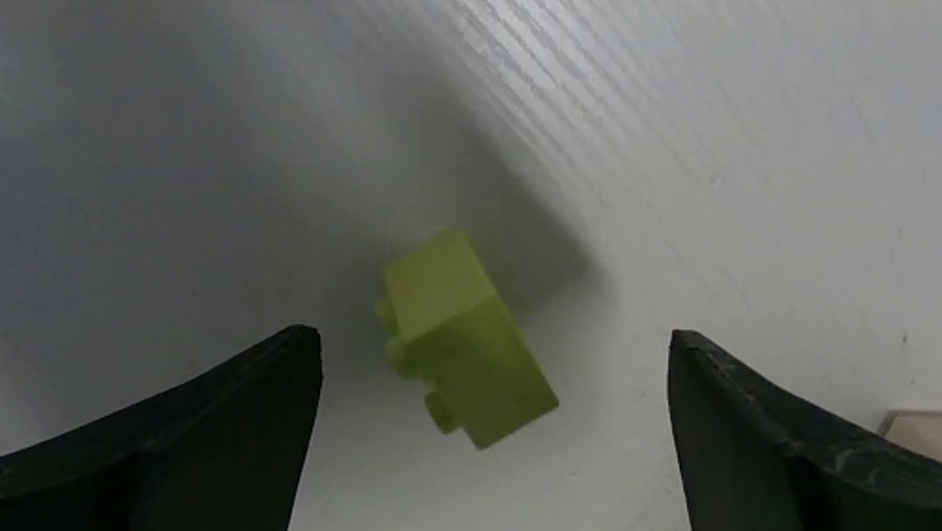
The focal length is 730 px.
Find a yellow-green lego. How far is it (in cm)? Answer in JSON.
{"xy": [449, 325], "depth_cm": 13.4}
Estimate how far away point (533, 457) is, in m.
0.196
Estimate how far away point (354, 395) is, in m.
0.171
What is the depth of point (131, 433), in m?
0.089
